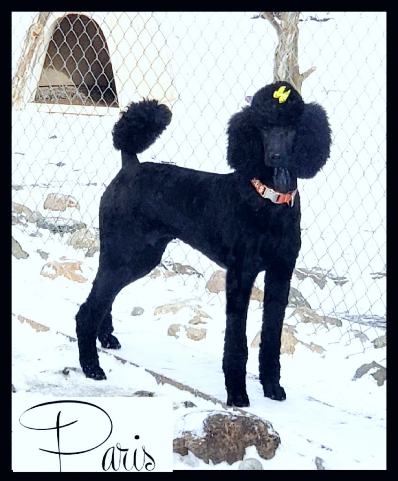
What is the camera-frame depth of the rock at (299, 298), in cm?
378.7
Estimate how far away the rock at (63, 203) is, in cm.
505.9
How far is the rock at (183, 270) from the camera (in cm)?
418.0
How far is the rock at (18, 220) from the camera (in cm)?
479.3
